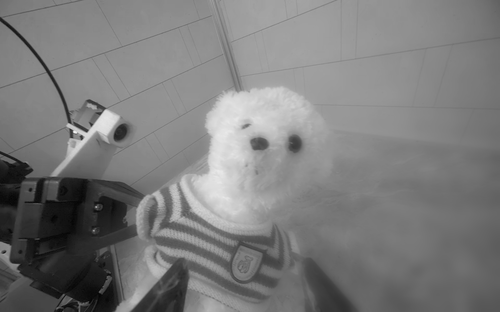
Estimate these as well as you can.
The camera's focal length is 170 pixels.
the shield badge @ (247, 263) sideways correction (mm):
8 right
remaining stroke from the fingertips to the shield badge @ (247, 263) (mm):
42
